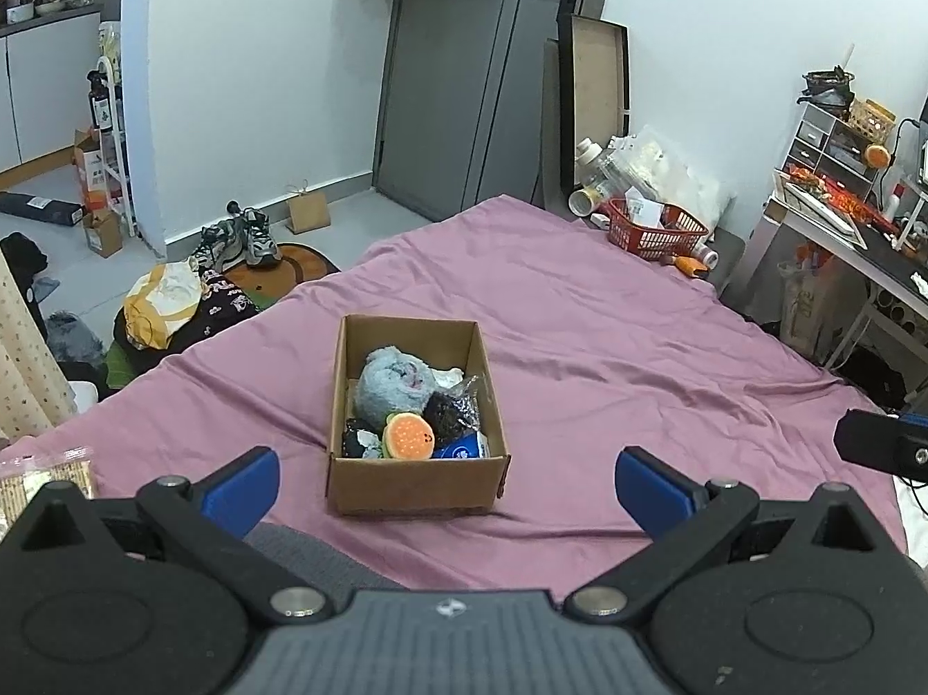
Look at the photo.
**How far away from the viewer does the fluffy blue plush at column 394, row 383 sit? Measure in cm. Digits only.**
50.1

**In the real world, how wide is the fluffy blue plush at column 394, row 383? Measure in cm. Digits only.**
7.0

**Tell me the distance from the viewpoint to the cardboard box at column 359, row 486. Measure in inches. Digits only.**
16.1

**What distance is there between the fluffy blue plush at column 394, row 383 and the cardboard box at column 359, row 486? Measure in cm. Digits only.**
12.1

